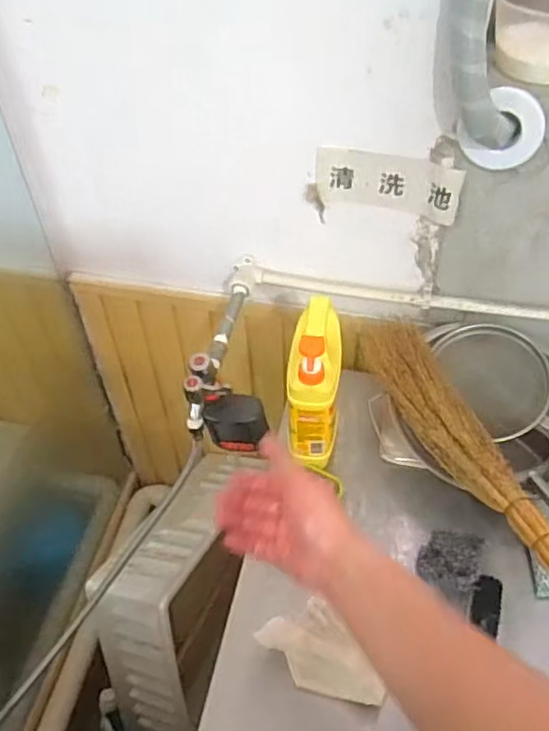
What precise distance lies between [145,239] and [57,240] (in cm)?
13.8

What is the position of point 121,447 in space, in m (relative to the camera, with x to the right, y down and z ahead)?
(-0.342, 0.185, 1.472)

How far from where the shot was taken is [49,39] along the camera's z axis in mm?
824

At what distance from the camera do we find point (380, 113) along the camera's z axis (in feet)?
2.600

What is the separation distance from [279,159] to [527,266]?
386 millimetres

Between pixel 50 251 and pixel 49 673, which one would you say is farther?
pixel 49 673

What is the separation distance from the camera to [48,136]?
3.017ft

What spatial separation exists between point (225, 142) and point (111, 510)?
921 millimetres

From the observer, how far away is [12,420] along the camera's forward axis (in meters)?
1.444

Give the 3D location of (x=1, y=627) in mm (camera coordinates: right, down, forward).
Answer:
(-557, 539, 1358)

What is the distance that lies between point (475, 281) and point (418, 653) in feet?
2.055

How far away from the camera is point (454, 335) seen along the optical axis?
948mm

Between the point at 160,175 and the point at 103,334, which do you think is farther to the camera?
the point at 103,334

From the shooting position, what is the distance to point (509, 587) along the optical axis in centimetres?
79.8

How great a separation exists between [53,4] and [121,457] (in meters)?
0.954

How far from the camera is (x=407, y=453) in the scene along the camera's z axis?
0.874 meters

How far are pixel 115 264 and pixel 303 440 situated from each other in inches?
17.91

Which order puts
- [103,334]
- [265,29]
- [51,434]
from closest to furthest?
[265,29] < [103,334] < [51,434]

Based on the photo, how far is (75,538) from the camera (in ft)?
4.960

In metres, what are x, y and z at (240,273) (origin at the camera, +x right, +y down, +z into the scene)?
(-0.051, -0.143, 1.002)

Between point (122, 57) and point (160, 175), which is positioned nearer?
point (122, 57)

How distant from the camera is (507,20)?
28.57 inches

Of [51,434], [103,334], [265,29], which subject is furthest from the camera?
[51,434]
